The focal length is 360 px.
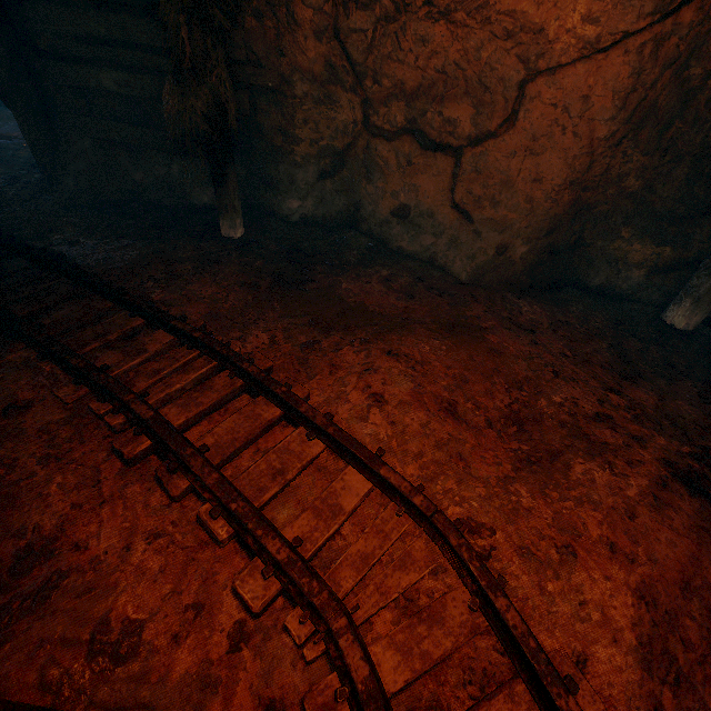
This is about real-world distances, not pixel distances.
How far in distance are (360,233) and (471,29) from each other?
7.93 ft

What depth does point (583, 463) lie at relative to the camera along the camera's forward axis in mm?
2400

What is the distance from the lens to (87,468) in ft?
7.09

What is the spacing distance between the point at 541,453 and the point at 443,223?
2971 millimetres

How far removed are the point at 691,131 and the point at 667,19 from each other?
1.11 meters

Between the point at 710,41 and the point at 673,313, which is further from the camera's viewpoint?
the point at 673,313

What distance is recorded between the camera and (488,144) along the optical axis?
148 inches

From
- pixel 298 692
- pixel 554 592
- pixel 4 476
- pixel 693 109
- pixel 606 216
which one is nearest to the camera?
pixel 298 692

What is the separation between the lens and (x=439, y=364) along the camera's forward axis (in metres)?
2.97

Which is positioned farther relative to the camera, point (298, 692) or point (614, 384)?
point (614, 384)

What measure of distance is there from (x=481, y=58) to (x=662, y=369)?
3475 millimetres

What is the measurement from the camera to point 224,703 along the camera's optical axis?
1.49m

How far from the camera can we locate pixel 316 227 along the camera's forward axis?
17.0 feet

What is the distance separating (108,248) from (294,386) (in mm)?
3068

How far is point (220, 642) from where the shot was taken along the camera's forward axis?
164 centimetres

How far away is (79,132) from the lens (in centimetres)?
465

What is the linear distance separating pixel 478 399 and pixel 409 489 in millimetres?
1078

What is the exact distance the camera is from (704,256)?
4031 mm

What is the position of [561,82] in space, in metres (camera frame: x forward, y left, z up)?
(3.24, -1.88, 2.48)

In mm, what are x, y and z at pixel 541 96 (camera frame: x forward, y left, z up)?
(3346, -1751, 2441)

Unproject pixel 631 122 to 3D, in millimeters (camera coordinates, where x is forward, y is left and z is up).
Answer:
(3336, -2591, 2184)

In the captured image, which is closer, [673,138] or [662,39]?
[662,39]

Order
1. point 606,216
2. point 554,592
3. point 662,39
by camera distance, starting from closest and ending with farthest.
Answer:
point 554,592
point 662,39
point 606,216
